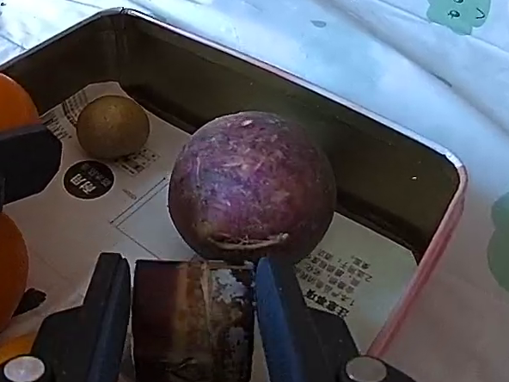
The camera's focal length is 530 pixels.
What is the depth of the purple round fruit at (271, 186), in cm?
15.1
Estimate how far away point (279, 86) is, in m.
0.17
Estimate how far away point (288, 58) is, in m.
0.25
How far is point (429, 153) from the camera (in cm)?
14.6
